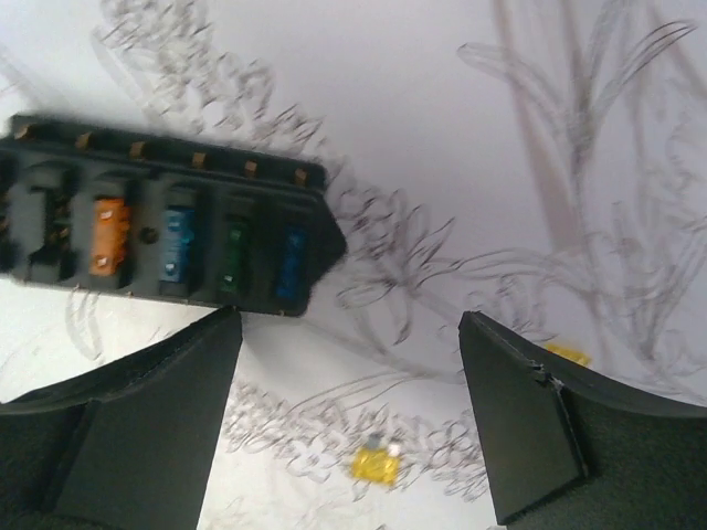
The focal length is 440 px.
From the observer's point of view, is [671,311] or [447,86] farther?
[671,311]

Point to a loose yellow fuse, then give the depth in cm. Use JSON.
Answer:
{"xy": [376, 462], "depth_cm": 17.7}

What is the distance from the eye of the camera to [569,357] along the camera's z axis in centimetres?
17.6

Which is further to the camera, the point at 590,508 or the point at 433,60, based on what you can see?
the point at 433,60

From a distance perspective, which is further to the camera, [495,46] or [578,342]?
[578,342]

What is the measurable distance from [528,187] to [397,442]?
0.112 m

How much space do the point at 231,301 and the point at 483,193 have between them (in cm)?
9.4

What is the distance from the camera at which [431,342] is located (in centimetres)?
16.7

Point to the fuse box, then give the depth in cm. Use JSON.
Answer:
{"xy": [167, 226], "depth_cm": 12.1}

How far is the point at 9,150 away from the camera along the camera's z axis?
114mm

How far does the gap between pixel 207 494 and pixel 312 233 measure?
117 mm

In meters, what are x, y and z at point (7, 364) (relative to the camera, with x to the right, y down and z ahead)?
(-0.121, 0.034, 0.149)

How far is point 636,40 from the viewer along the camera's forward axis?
5.87 inches

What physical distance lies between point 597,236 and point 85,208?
0.174 metres

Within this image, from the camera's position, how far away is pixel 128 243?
12.4 cm

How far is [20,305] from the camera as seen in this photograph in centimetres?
14.5

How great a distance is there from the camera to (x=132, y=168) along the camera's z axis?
0.120 metres

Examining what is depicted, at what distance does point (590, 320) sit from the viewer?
17.4 centimetres

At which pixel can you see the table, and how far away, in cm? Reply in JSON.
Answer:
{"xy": [442, 110], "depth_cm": 14.7}

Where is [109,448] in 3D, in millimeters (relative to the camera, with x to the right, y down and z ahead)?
(-41, 30, 71)
